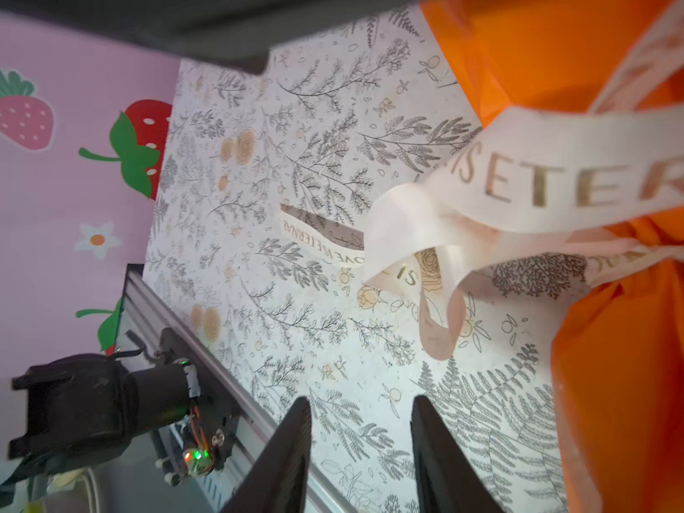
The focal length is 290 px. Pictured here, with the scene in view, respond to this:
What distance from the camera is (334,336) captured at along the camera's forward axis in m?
0.237

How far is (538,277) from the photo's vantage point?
14.6 cm

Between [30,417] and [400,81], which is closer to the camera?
[400,81]

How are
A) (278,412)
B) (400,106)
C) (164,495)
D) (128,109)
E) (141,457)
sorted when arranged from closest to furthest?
(400,106), (278,412), (164,495), (141,457), (128,109)

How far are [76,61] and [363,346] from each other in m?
0.579

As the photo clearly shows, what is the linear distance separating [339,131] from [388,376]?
0.187 m

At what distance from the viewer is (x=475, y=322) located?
0.166 metres

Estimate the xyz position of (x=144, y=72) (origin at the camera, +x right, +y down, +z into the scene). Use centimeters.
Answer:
(-33.3, -29.4, 50.7)

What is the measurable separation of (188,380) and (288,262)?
0.649 feet

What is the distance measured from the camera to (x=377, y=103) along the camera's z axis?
22.1 cm

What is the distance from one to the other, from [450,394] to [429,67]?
0.203m

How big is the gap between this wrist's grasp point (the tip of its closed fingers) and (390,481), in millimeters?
141

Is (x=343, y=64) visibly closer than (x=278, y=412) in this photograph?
Yes

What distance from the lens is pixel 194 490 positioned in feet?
1.174

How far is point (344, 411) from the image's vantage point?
0.742 ft

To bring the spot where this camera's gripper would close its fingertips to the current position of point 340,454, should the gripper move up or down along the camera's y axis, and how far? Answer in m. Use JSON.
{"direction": "down", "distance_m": 0.094}

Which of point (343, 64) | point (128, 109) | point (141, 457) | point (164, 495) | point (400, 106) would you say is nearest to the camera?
point (400, 106)

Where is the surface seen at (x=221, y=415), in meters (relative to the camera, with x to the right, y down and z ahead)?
(-0.126, 0.158, 0.318)

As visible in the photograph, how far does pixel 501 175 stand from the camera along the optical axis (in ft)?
0.191

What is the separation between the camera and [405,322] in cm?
19.6

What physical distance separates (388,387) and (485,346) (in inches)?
2.93

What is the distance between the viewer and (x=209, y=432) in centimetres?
32.7

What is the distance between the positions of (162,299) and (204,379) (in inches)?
7.15

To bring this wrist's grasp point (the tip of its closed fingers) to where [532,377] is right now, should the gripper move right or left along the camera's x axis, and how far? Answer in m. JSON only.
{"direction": "right", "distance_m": 0.095}

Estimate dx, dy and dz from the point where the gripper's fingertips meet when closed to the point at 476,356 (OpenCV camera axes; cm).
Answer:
(7.3, 0.7, 6.9)

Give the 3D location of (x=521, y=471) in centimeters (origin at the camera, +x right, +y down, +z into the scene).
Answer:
(9.5, 10.6, 14.7)

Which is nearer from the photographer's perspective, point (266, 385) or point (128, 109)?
point (266, 385)
